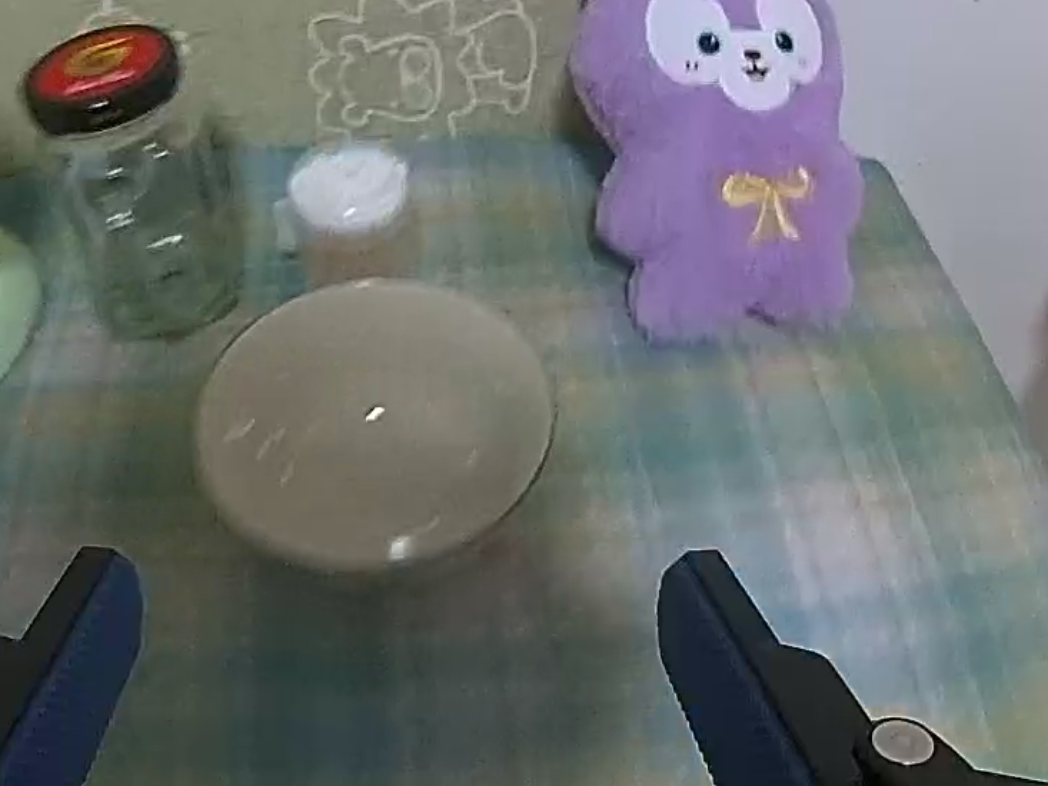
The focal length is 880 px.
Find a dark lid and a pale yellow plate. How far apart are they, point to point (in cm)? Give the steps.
Dark lid: at (113, 75), depth ≈ 34.2 cm
Pale yellow plate: at (375, 423), depth ≈ 35.2 cm
Difference across the image ≈ 18.0 cm
Depth difference = 35.2 - 34.2 = 1.0 cm
Straight-line distance = sqrt(difference across the image^2 + depth difference^2) = sqrt(18.0^2 + 1.0^2) = 18.0 cm
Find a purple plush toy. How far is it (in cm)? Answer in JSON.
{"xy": [708, 55], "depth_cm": 36.2}
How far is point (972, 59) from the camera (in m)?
0.457
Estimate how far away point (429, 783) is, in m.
0.281
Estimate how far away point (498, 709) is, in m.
0.299
